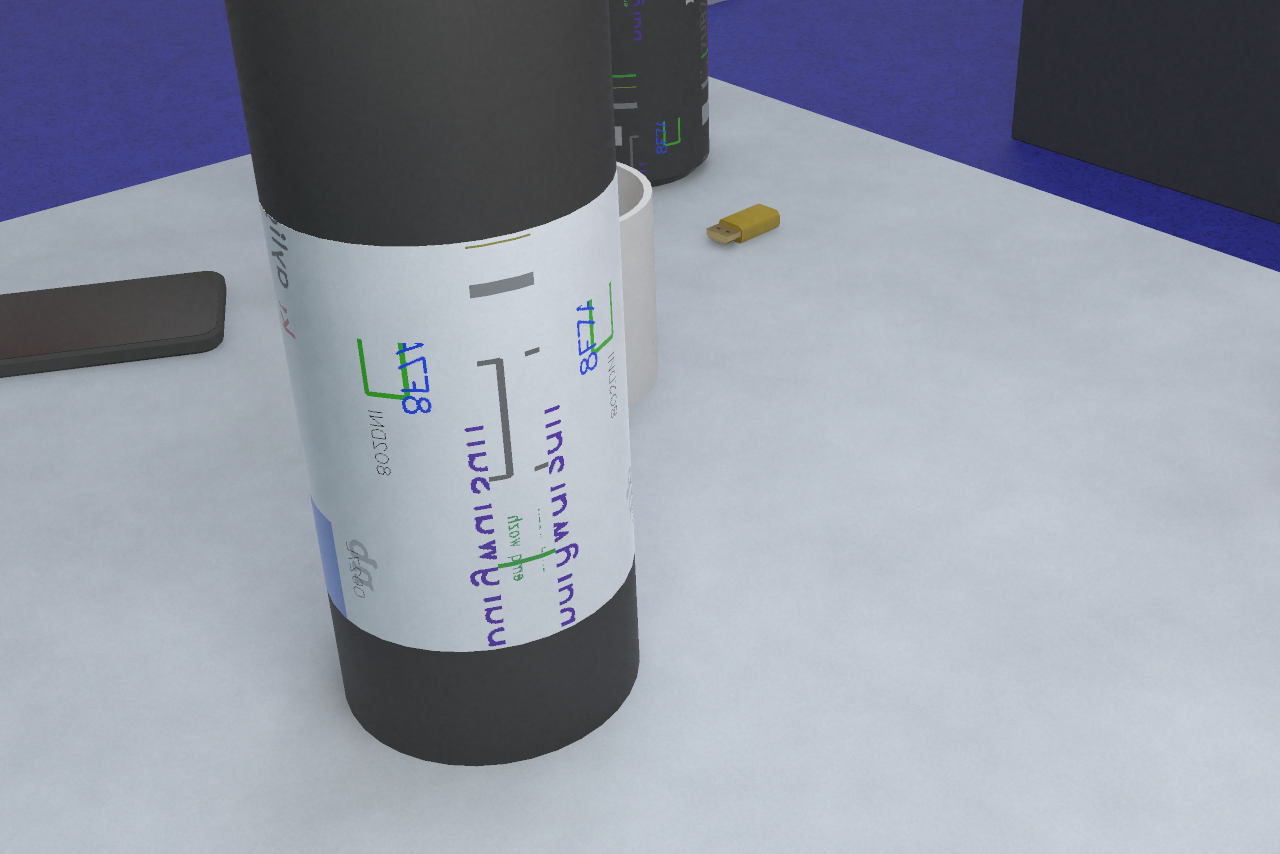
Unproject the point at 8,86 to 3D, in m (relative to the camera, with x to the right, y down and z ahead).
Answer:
(-1.294, -0.698, 3.146)

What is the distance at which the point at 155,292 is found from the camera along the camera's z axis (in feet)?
2.21

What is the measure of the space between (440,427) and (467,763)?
107mm

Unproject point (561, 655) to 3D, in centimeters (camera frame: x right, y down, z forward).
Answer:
(-2.1, 6.1, 41.1)

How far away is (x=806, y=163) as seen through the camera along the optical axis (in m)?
0.80

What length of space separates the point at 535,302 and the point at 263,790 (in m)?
0.16

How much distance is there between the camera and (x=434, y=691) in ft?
1.34

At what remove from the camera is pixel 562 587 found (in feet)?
1.31

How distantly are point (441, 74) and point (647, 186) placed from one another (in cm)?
25.7

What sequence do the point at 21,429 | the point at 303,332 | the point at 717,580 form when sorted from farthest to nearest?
the point at 21,429
the point at 717,580
the point at 303,332

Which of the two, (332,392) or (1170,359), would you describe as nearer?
(332,392)

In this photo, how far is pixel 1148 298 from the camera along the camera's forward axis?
0.65m

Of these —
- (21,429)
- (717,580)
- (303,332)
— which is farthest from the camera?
(21,429)

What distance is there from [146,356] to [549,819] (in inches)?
12.64

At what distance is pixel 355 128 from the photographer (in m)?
0.33

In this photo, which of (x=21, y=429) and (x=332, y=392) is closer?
(x=332, y=392)

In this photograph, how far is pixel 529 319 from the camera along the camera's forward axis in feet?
1.18

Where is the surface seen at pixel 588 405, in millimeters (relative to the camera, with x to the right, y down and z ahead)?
(-13, -5, 383)

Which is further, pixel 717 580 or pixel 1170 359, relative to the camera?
pixel 1170 359

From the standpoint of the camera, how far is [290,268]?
361 mm

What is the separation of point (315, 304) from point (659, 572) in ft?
0.58

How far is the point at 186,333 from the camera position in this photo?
63.7 cm

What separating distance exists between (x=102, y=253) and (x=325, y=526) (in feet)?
1.27
